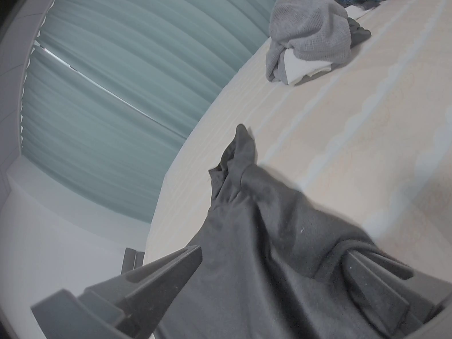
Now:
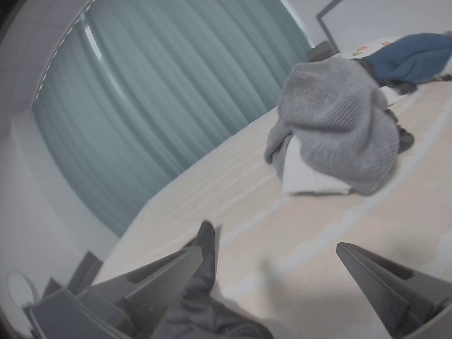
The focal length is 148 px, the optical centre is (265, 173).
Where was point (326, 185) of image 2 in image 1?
[315, 66]
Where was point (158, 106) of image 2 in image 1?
[145, 85]
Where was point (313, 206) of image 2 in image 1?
[311, 83]
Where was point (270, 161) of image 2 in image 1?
[272, 78]
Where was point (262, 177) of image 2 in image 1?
[269, 90]
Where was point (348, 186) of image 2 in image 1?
[329, 62]
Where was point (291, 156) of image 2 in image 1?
[288, 59]
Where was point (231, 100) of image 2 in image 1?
[214, 55]
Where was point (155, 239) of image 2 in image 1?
[191, 179]
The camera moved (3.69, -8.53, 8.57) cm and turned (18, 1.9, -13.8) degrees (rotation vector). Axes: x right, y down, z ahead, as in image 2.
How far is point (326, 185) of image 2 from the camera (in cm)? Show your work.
In image 1: (315, 66)
Lens distortion: too large to triangulate
Depth by eye ~ 13.7 cm
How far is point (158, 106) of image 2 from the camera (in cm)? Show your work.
In image 1: (145, 85)
Lens distortion: too large to triangulate
Depth by eye ~ 104.4 cm
